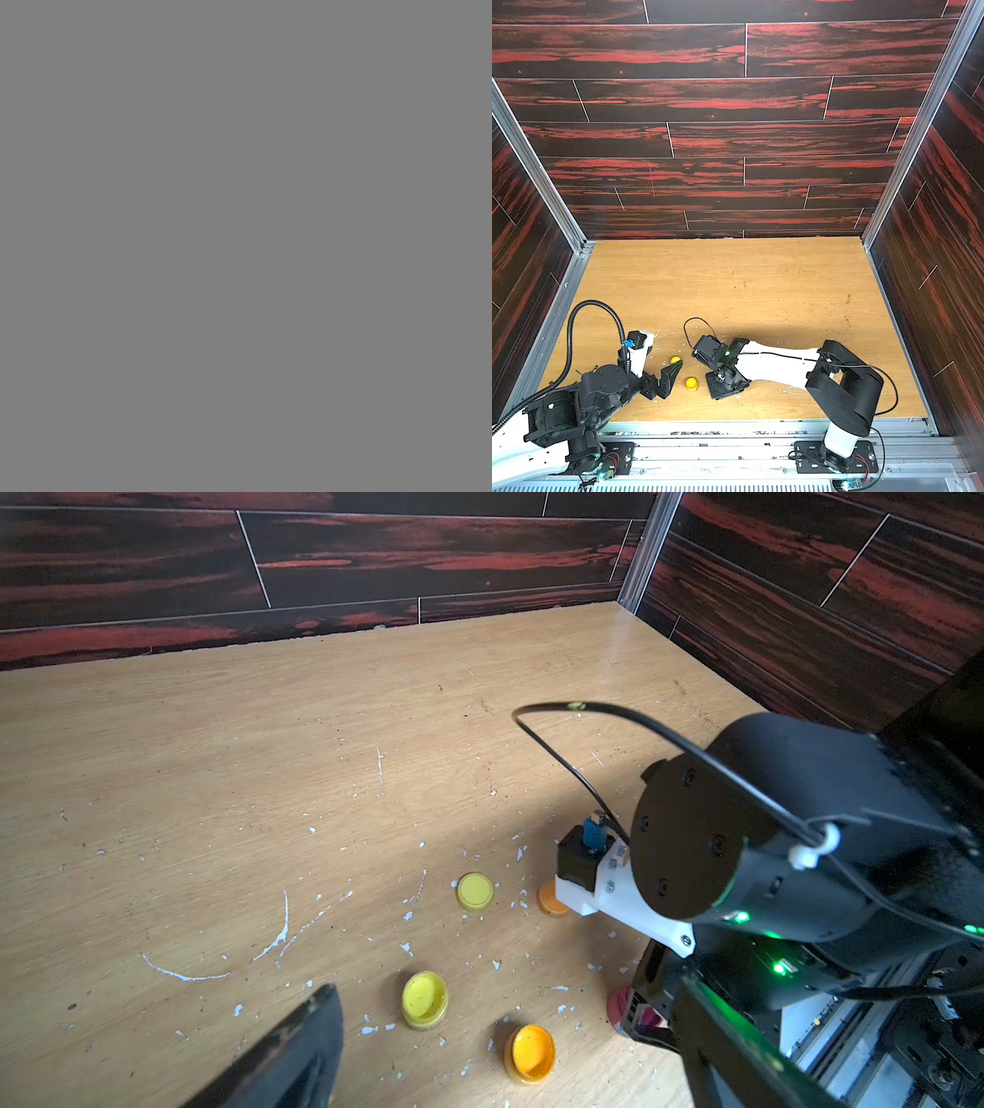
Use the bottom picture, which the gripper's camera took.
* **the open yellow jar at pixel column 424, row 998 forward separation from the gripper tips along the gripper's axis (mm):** 100
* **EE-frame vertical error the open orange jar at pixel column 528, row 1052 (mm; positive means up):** -162
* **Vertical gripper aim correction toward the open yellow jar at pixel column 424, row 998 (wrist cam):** down
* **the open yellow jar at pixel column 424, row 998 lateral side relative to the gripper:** left
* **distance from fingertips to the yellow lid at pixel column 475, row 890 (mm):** 223
